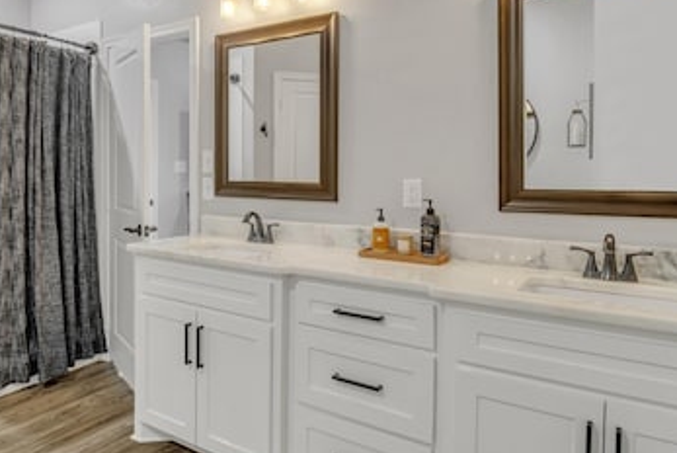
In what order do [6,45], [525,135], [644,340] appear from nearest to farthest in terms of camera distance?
[644,340], [525,135], [6,45]

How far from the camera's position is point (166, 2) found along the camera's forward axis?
2.86m

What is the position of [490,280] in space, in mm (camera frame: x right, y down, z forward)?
(472, 163, 1900)

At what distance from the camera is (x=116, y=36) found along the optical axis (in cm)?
310

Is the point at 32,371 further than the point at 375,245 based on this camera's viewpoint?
Yes

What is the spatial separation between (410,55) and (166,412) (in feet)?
6.20

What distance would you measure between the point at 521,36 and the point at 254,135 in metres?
1.28

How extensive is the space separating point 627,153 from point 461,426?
1068mm

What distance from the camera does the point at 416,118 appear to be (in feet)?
7.55

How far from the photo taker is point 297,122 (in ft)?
8.44

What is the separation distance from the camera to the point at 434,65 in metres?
2.24

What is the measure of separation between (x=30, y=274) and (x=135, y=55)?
1436 millimetres

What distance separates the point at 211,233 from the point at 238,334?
2.92 ft

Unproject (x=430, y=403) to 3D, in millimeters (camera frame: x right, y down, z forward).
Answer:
(264, 546, 1835)

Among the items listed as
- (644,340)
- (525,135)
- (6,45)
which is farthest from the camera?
(6,45)

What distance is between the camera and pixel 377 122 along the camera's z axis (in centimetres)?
238

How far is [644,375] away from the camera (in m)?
1.55

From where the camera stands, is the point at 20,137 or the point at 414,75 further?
the point at 20,137

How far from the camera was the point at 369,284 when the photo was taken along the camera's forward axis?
1889 millimetres

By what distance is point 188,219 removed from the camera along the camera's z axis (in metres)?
3.17

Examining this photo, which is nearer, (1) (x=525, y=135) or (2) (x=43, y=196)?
(1) (x=525, y=135)

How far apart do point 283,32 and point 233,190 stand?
0.86 metres

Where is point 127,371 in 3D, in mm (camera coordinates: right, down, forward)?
(-1264, 861, 3082)
